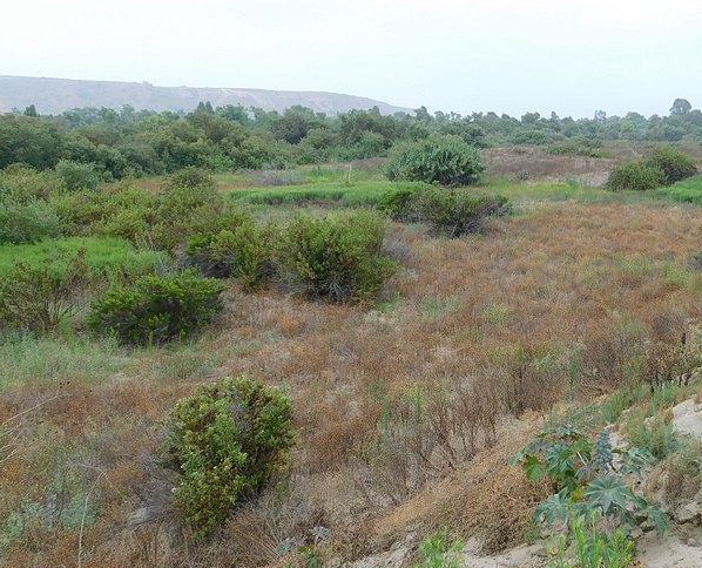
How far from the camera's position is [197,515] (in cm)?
363

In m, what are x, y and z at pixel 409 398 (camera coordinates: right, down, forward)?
(0.57, 1.12, 5.33)

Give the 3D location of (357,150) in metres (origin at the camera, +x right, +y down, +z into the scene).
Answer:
(0.44, -8.41, 34.97)

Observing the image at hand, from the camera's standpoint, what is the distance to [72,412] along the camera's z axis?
17.7ft

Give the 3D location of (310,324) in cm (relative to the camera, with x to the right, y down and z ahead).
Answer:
(-59, 60, 808)

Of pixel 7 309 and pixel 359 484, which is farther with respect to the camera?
pixel 7 309

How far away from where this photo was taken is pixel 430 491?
3.77 m

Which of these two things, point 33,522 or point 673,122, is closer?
point 33,522

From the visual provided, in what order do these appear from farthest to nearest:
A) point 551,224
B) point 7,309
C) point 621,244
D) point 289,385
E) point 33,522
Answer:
point 551,224 → point 621,244 → point 7,309 → point 289,385 → point 33,522

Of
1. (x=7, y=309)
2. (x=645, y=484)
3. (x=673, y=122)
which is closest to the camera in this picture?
(x=645, y=484)

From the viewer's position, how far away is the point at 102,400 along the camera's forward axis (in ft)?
18.4

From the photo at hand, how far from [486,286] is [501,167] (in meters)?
19.5

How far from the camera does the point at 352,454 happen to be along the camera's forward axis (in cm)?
452

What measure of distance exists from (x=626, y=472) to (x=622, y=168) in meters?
22.0

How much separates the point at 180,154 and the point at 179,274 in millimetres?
21631

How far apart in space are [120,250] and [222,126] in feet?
82.3

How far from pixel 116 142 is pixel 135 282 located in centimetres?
2135

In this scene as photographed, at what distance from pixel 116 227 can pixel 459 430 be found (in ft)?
31.3

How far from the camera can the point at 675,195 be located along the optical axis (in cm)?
1848

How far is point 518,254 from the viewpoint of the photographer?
11888mm

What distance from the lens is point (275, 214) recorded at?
14.8 m

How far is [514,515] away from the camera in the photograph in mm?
3027

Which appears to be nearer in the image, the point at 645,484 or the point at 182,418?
the point at 645,484
